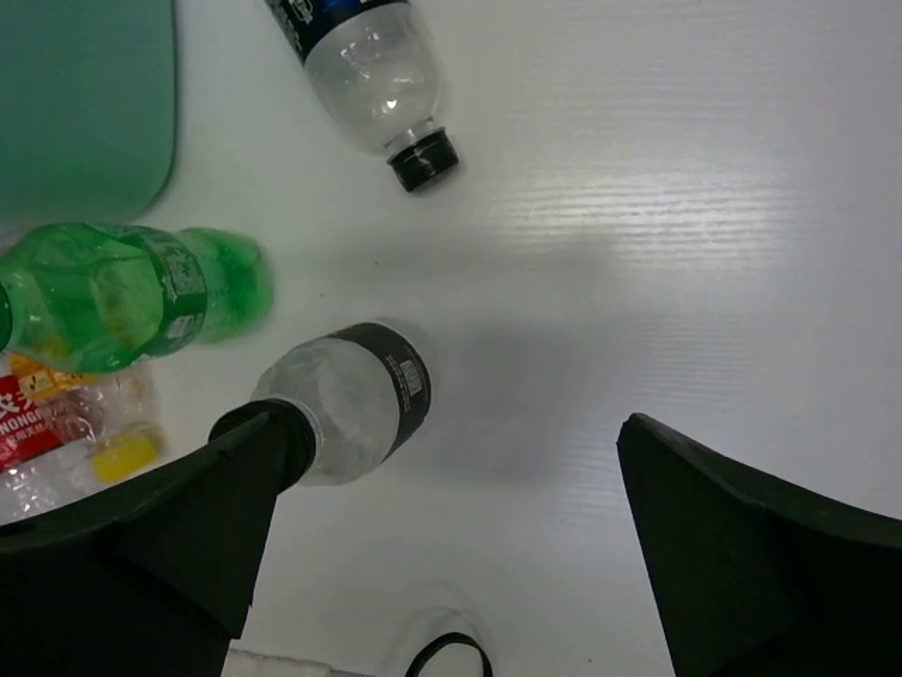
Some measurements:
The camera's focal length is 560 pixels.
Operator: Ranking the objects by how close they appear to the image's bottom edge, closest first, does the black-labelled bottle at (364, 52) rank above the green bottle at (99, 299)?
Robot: no
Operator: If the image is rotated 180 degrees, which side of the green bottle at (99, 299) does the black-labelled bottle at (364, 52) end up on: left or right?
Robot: left
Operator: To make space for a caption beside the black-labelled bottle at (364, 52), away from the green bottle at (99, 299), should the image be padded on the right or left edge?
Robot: right
